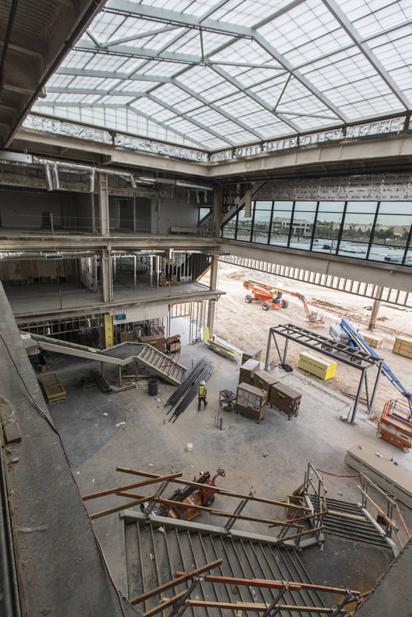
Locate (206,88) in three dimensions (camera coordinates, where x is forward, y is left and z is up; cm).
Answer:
(1096, -1, 780)

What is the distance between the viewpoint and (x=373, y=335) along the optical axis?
23718 mm

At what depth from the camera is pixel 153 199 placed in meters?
19.1

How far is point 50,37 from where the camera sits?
185 inches

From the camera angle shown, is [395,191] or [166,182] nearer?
[395,191]

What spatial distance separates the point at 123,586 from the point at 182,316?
49.4 ft

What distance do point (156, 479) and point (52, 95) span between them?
497 inches

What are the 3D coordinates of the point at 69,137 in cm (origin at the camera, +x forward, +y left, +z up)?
(1234, 538, 676)

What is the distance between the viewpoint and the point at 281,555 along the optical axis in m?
6.77

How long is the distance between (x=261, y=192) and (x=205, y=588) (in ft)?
53.5

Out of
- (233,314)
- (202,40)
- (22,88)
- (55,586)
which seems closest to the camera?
(55,586)

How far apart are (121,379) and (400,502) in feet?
36.2

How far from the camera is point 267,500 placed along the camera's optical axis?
566 cm

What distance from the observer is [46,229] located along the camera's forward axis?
59.3ft

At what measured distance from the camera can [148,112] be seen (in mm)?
13412

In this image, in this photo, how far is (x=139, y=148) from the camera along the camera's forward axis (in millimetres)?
14135

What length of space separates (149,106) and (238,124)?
374cm

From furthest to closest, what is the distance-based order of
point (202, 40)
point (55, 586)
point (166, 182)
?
point (166, 182) > point (202, 40) > point (55, 586)

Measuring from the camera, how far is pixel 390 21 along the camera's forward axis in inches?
266

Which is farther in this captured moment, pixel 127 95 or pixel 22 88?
pixel 127 95

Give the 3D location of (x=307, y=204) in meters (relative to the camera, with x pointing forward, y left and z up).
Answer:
(14.52, -4.78, 4.90)

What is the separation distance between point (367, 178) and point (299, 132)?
3219 millimetres
